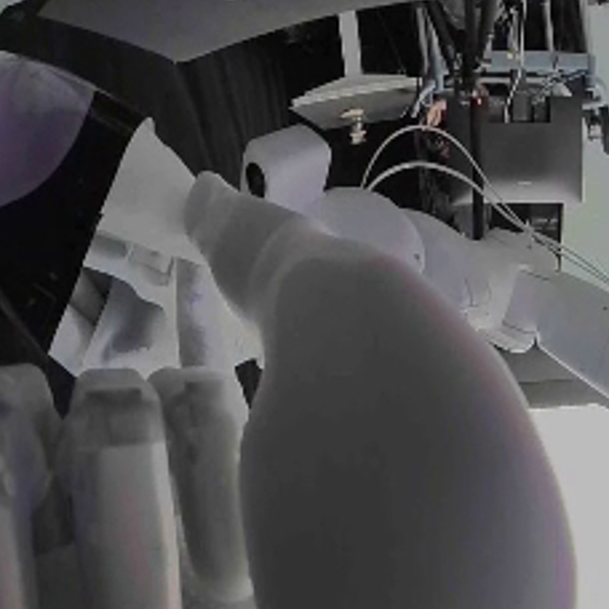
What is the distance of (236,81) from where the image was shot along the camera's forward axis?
1810 mm

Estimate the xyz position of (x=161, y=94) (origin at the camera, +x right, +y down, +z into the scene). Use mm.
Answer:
(-482, -593, 1112)

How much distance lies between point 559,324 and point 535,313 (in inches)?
1.20

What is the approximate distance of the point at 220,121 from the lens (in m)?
1.594

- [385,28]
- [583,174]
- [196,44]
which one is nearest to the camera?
[196,44]

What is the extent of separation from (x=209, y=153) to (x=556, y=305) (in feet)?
4.627

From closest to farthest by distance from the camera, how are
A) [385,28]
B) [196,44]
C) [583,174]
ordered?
[196,44], [583,174], [385,28]

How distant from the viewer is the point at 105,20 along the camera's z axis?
1.307 ft

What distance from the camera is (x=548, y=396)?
2.218m

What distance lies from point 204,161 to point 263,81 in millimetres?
1114

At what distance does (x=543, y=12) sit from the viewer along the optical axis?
48.05 inches

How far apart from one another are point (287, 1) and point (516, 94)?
3.702 ft

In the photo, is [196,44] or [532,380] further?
[532,380]

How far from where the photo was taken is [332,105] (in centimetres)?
165.3

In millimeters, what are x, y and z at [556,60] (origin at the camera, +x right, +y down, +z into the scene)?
(911, -706, 1021)

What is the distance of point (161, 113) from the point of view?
3.640 feet

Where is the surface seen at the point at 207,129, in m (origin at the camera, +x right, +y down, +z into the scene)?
(-0.412, -0.615, 1.461)

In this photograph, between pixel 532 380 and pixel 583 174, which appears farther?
pixel 532 380

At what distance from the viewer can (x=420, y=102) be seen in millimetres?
1350

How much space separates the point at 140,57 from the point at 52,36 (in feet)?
1.238

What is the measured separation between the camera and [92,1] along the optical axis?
34.7 cm

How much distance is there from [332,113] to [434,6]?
120.4 centimetres
